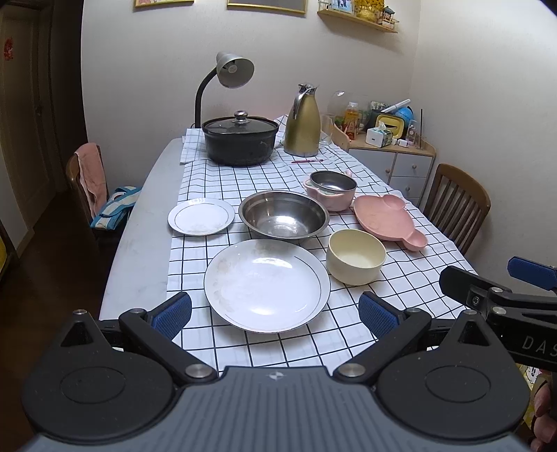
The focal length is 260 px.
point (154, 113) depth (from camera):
43.2 in
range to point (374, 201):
26.7 in
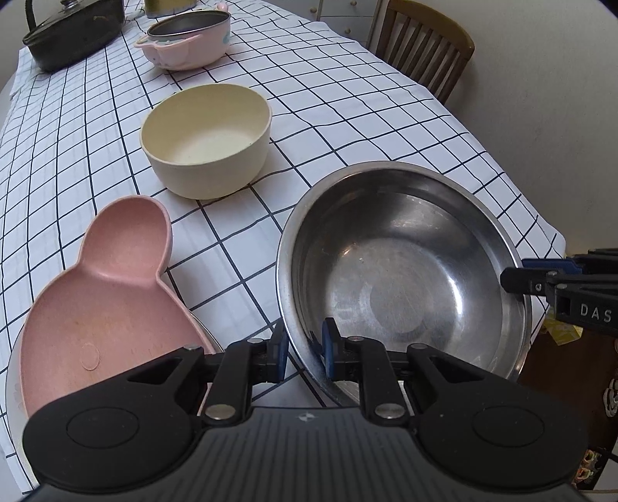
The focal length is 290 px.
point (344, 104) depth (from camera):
12.5 in
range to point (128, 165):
9.7 in
